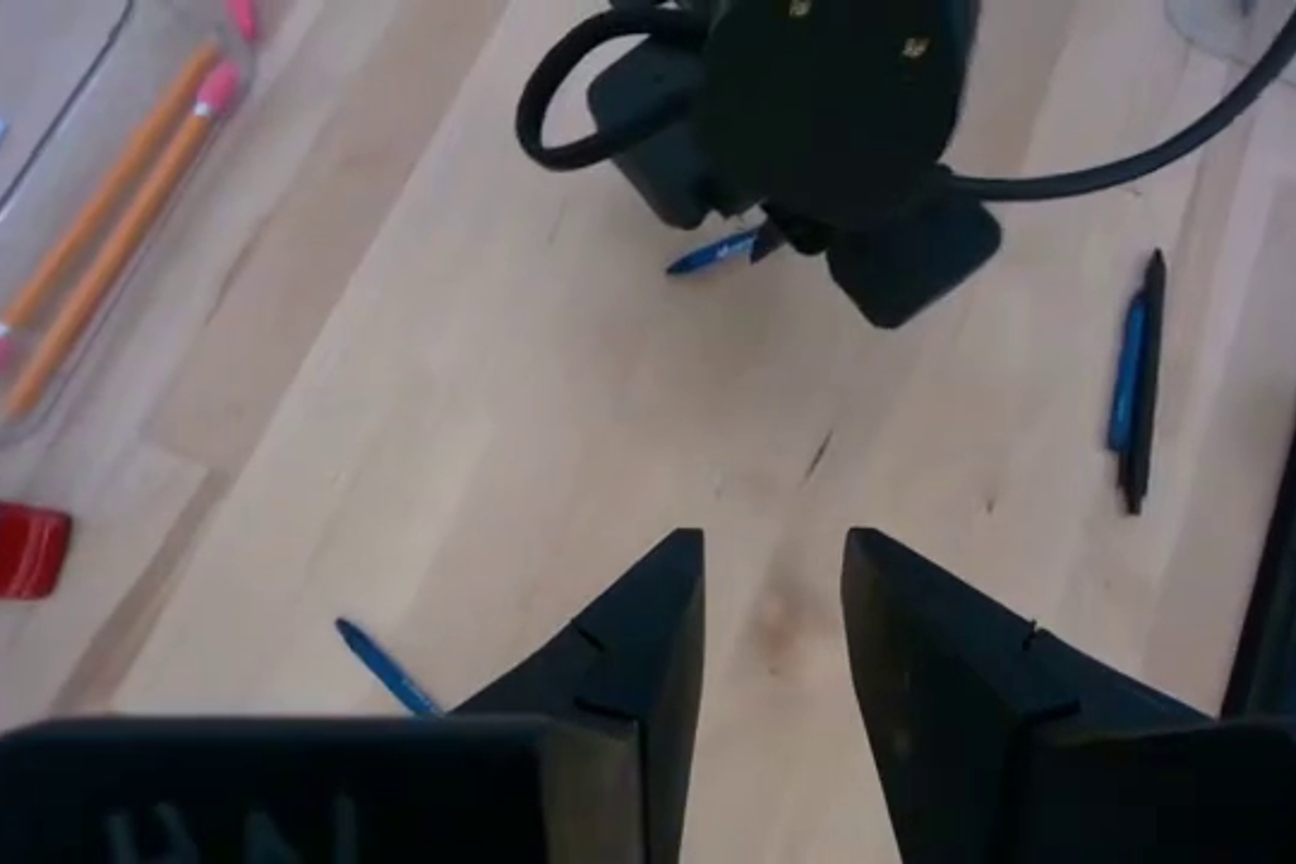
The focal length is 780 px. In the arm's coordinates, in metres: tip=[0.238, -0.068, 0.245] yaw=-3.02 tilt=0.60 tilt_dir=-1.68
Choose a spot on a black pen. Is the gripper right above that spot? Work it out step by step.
Black pen: pixel (1141, 442)
Spot straight below the gripper: (643, 608)
Offset right in the picture ~ 0.250 m
Offset up in the picture ~ 0.081 m
Picture right, in the arm's axes = (cos(yaw), sin(yaw)) = (cos(-3.02), sin(-3.02)) = (-0.993, -0.121)
Picture up, in the arm's axes = (-sin(yaw), cos(yaw)) = (0.121, -0.993)
Move = offset right * picture right + offset up * picture up = 0.250 * (-0.993, -0.121) + 0.081 * (0.121, -0.993) = (-0.238, -0.111) m
Target = tip + move = (0.238, -0.068) + (-0.238, -0.111) = (0.000, -0.179) m
Distance to move = sqrt((-0.238)**2 + (-0.111)**2) = 0.263 m
Lined up (within 0.02 m)? 0.263 >= 0.02, so no
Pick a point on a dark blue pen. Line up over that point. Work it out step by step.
Dark blue pen: pixel (378, 661)
Spot straight below the gripper: (643, 608)
Offset right in the picture ~ -0.117 m
Offset up in the picture ~ -0.023 m
Picture right, in the arm's axes = (cos(yaw), sin(yaw)) = (cos(-3.02), sin(-3.02)) = (-0.993, -0.121)
Picture up, in the arm's axes = (-sin(yaw), cos(yaw)) = (0.121, -0.993)
Move = offset right * picture right + offset up * picture up = -0.117 * (-0.993, -0.121) + (-0.023) * (0.121, -0.993) = (0.113, 0.037) m
Target = tip + move = (0.238, -0.068) + (0.113, 0.037) = (0.351, -0.031) m
Distance to move = sqrt(0.113**2 + 0.037**2) = 0.119 m
Already lined up (within 0.02 m)? 0.119 >= 0.02, so no
